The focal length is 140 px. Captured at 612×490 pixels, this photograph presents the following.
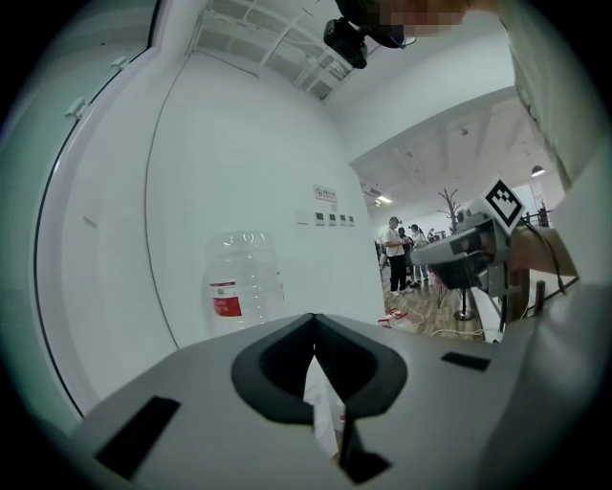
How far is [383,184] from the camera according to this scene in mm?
5136

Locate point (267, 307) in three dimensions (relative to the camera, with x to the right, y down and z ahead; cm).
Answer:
(-13.0, 19.9, 43.0)

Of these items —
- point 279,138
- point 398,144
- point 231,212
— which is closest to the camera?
point 231,212

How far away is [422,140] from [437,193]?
279.0 centimetres

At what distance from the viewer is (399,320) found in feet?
3.983

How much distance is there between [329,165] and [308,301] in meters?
1.197

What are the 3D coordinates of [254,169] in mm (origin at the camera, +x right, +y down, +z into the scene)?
(-307, -436, 749)

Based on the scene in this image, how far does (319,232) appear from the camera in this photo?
99.9 cm

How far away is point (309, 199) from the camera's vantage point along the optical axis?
3.255 ft

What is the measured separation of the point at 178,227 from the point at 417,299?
3.613 meters

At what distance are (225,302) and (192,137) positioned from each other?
829 millimetres

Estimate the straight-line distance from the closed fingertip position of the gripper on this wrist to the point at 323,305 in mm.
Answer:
867

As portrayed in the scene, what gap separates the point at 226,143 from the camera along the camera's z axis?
650 millimetres

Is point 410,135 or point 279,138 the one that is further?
point 410,135

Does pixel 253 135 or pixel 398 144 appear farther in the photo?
pixel 398 144

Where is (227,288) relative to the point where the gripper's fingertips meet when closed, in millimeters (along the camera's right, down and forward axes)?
(-240, 70, 262)

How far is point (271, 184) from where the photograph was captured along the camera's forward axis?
2.646 ft

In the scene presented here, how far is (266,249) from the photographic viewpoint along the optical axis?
47.0 cm

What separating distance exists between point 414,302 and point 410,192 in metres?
5.188

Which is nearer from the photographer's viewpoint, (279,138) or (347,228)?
(279,138)

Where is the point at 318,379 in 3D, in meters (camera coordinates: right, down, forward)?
(0.066, 0.824, 0.695)

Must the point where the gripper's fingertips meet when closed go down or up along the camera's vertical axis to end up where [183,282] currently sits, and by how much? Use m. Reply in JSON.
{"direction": "down", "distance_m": 0.093}

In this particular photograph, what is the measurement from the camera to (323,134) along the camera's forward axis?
4.376ft

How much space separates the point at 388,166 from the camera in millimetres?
3911

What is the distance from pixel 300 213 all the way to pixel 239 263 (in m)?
0.599

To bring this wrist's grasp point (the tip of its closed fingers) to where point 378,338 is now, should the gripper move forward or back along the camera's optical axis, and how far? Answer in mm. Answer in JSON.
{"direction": "back", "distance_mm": 44}

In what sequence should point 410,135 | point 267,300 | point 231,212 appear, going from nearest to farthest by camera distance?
1. point 267,300
2. point 231,212
3. point 410,135
